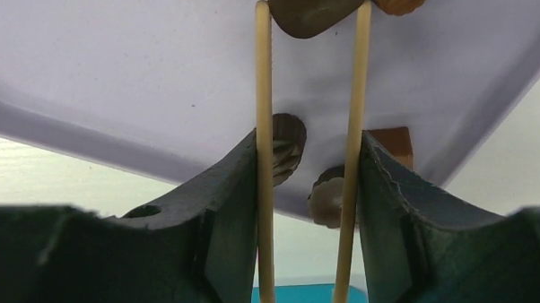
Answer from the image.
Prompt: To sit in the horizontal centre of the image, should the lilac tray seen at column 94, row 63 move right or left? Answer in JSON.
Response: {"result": "right"}

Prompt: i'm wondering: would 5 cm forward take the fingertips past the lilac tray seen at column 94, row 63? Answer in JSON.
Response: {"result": true}

